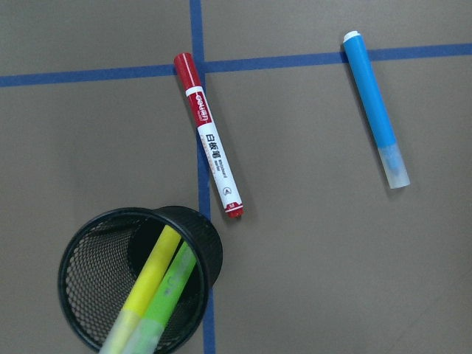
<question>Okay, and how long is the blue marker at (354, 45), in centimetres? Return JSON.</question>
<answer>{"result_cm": 13.1}</answer>
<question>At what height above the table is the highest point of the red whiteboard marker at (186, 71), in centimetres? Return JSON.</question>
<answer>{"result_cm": 1.8}</answer>
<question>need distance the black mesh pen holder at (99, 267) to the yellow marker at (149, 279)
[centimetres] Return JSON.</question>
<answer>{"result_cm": 4.3}</answer>
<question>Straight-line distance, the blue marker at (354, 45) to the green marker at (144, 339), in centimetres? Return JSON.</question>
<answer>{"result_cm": 25.7}</answer>
